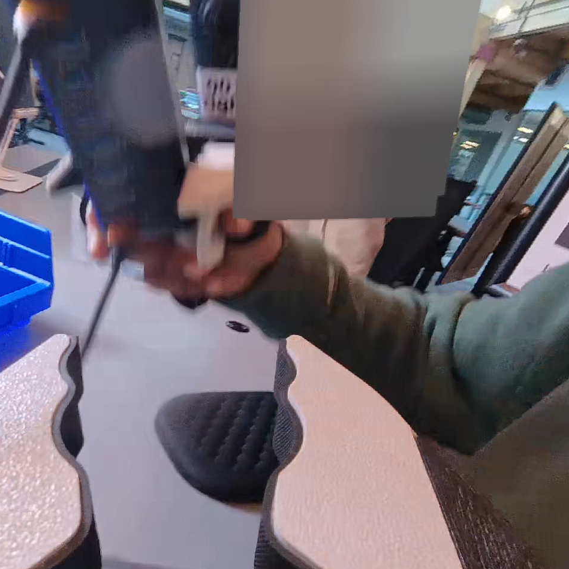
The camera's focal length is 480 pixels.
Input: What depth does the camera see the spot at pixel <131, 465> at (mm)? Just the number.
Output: 335
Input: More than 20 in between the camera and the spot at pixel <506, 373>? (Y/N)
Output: N
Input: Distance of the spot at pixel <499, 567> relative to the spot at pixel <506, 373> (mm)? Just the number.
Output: 359
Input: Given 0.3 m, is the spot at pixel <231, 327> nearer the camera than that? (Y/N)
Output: N
